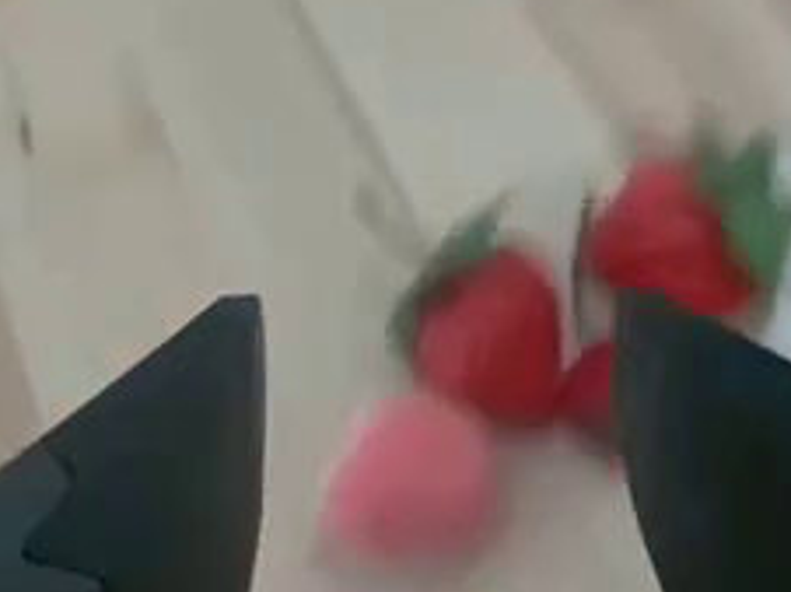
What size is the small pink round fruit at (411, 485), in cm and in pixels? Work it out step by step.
True size ≈ 2.8 cm
Opposite edges: (411, 394), (411, 562)
Size in the image = 562 - 394 = 168 px
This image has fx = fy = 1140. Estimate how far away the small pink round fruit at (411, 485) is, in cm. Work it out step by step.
Distance from the camera = focal length · true size / size in the image = 1140 · 2.8 / 168 = 19.0 cm
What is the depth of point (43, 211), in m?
0.28
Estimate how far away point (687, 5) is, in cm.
24.6
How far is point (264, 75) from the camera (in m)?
0.27
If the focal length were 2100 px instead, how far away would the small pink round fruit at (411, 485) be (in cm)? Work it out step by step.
Distance from the camera = focal length · true size / size in the image = 2100 · 2.8 / 168 = 35.0 cm
